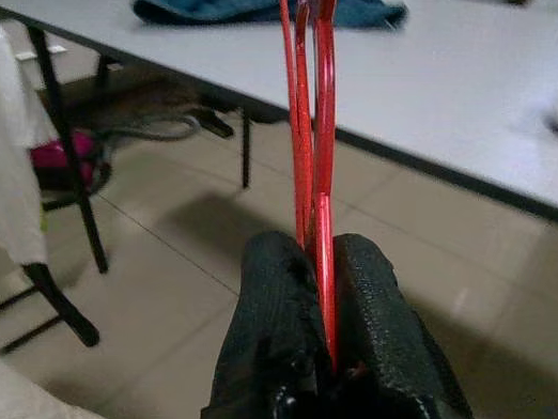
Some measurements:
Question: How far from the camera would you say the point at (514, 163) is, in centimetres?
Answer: 34.5 cm.

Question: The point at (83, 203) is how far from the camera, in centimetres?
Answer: 106.7 cm.

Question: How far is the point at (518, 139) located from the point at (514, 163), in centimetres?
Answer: 4.9 cm.

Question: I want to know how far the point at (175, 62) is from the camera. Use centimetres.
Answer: 52.5 cm.

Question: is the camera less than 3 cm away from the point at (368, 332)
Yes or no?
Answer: No.

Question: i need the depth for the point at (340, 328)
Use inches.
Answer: 2.7 in.

